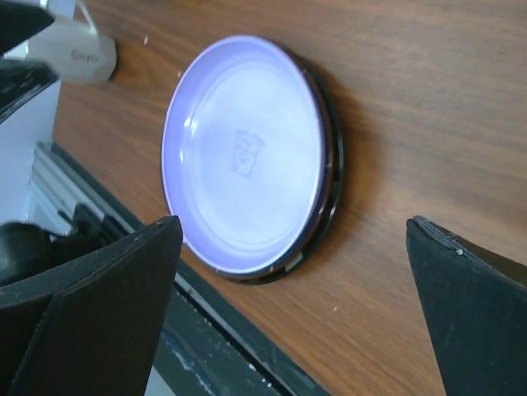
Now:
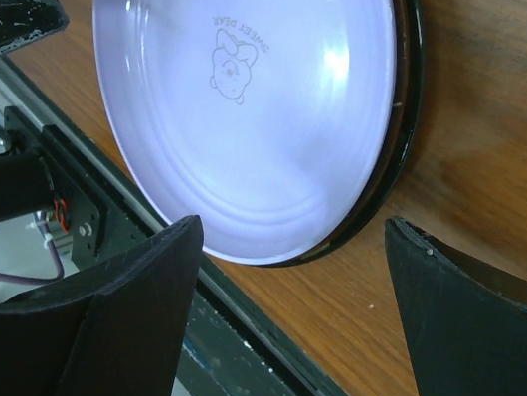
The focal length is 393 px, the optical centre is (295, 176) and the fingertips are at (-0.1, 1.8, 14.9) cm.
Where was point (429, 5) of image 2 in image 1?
[347, 119]
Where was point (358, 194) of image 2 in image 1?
[312, 212]
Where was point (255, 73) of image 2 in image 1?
[258, 159]
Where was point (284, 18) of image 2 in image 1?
[274, 128]
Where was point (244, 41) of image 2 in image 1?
[252, 142]
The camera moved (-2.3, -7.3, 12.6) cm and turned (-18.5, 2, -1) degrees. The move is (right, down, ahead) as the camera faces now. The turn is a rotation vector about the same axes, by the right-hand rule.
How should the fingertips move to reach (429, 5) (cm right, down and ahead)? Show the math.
Match in image 1: (347, 119)
Lens distortion: small
Corrected for the turn = (347, 119) rotated by (18.5, -2, 1) degrees = (340, -21)
Shift in x = 340 − 429 = -89 px
Pixels from centre = 340 − 295 = 45 px
Depth = (focal length × move right − pixels from centre × move ahead) ÷ shift = (393 × (-2.3) − 45 × 12.6) ÷ (-89) = (-903.9 − 567) ÷ (-89) = -1470.9 ÷ (-89) = 16.5 cm
Right of the camera = (x − centre x) × depth ÷ focal length = (429 − 295) × 16.5 ÷ 393 = 5.6 cm
Down from the camera = (y − centre y) × depth ÷ focal length = (5 − 176) × 16.5 ÷ 393 = -7.2 cm
From the fingertips = (right, down, depth) − fingertips = (5.6, -7.2, 16.5) − (-0.1, 1.8, 14.9) = (5.7, -9.0, 1.6) cm
Would closing now pinch that exact spot? no
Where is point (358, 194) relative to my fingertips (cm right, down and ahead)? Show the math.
Match in image 1: (312, 212)
Lens distortion: small
Corrected for the turn = (312, 212) rotated by (18.5, -2, 1) degrees = (299, 84)
Shift in y = 84 − 194 = -110 px
Pixels from centre = 84 − 176 = -92 px
Depth = (focal length × move down − pixels from centre × move ahead) ÷ shift = (393 × (-7.3) − (-92) × 12.6) ÷ (-110) = (-2868.9 − (-1159.2)) ÷ (-110) = -1709.7 ÷ (-110) = 15.5 cm
Right of the camera = (x − centre x) × depth ÷ focal length = (358 − 295) × 15.5 ÷ 393 = 2.5 cm
Down from the camera = (y − centre y) × depth ÷ focal length = (194 − 176) × 15.5 ÷ 393 = 0.7 cm
From the fingertips = (right, down, depth) − fingertips = (2.5, 0.7, 15.5) − (-0.1, 1.8, 14.9) = (2.6, -1.1, 0.6) cm
Would closing now pinch that exact spot? maybe
